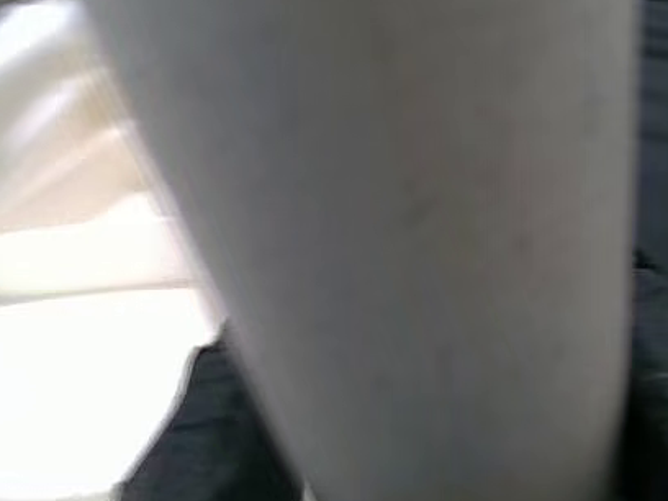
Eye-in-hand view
the point at (198, 437) depth estimate	6.4 centimetres
the point at (5, 329) depth	27.0 centimetres
depth to the point at (490, 87)	4.9 centimetres
depth of the point at (305, 9)	4.7 centimetres
distance between the point at (310, 4) and the point at (5, 329)	26.2 centimetres
the point at (189, 385) distance from lens	7.0 centimetres
the point at (310, 4) z distance from camera	4.7 centimetres
